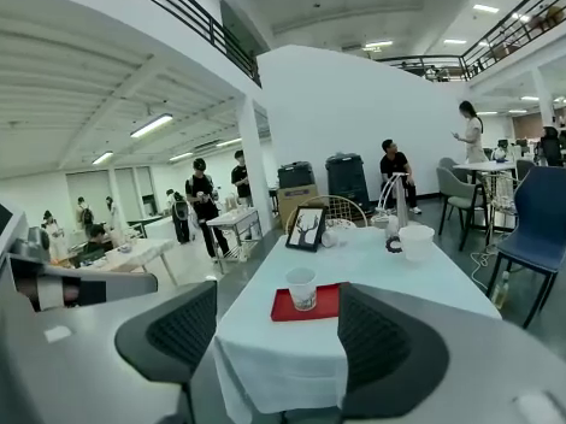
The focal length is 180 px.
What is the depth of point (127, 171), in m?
5.104
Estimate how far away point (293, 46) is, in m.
3.116
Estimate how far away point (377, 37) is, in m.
4.004
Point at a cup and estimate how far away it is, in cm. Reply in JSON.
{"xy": [304, 289], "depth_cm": 37.3}
